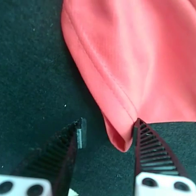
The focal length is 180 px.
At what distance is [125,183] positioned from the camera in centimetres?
19.7

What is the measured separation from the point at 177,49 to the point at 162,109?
0.045m

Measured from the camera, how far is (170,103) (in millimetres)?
139

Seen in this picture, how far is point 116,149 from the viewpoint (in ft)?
0.577

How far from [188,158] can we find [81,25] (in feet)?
0.510

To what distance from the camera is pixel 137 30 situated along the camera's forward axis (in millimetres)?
116

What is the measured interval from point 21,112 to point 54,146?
70 millimetres

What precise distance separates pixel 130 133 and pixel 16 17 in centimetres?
11.2

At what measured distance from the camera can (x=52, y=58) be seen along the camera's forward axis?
134 mm

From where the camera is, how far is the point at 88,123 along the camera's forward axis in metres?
0.162

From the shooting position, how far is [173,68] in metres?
0.128

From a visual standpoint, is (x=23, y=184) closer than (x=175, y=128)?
Yes

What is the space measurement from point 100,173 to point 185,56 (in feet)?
0.448

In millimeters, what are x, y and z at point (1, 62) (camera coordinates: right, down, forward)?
(-72, -26, 136)

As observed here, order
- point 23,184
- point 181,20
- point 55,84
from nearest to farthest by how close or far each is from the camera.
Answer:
point 23,184 < point 181,20 < point 55,84

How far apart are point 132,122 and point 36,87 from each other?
0.078 meters

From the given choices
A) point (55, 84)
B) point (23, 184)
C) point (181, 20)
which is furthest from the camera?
point (55, 84)

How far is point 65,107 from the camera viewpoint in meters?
0.154

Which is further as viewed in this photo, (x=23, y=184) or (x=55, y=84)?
(x=55, y=84)

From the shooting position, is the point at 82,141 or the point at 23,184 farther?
the point at 82,141

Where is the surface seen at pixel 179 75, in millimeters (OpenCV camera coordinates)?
(56, -15, 129)

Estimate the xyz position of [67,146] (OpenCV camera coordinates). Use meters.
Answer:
(-0.017, 0.027, 0.104)

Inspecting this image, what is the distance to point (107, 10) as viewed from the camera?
0.355ft
